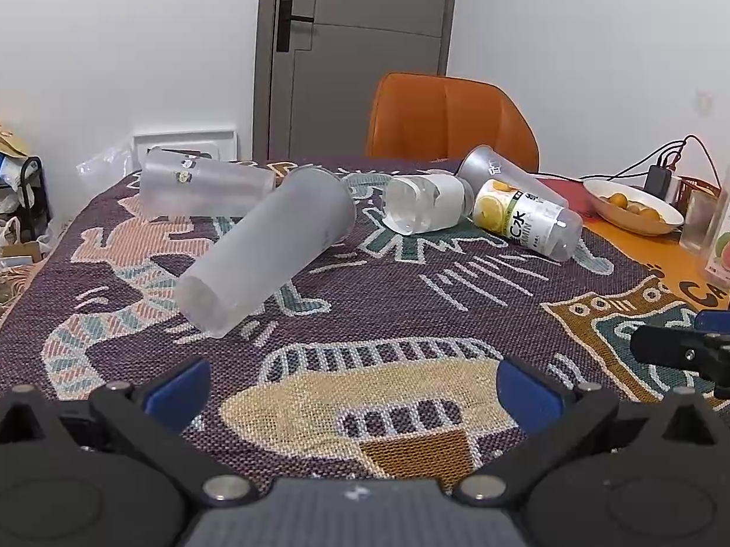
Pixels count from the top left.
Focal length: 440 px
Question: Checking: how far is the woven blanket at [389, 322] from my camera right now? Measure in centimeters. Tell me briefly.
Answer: About 35.1 cm.

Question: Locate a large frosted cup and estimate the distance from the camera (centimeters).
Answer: [266, 245], 34.6 cm

